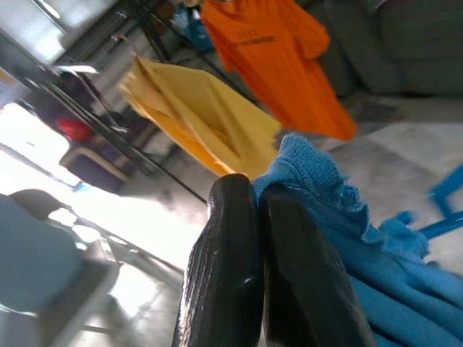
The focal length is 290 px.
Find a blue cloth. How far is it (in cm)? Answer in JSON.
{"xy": [410, 300], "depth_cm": 10.3}
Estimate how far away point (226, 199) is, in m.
0.081
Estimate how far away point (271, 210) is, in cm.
7.6
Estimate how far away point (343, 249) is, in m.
0.102
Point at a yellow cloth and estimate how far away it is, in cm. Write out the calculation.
Position in the image: (222, 129)
Endpoints: (179, 144), (223, 83)
Size in pixels = √((223 - 179)² + (144 - 83)²) = 75 px
Physical size ≈ 22.9 cm
Depth = focal length × physical size / size in pixels = 290 × 22.9 / 75 = 88.5 cm
